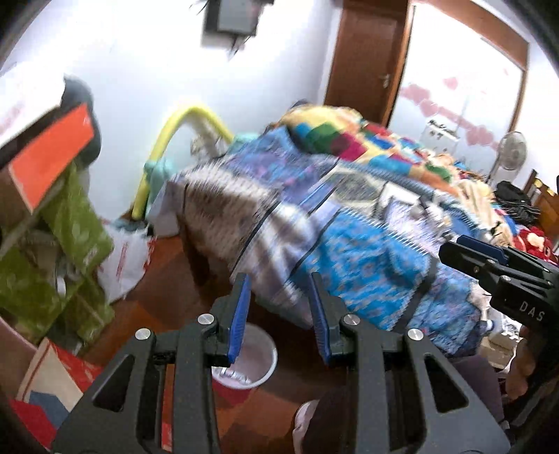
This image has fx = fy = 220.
Where in the image can you see the white bin?
Answer:
(257, 363)
Locate the bed with one point.
Answer:
(349, 244)
Say whether the spot at (288, 116) is located less than 60 inches from the camera that shot this. True or false?
Answer:
true
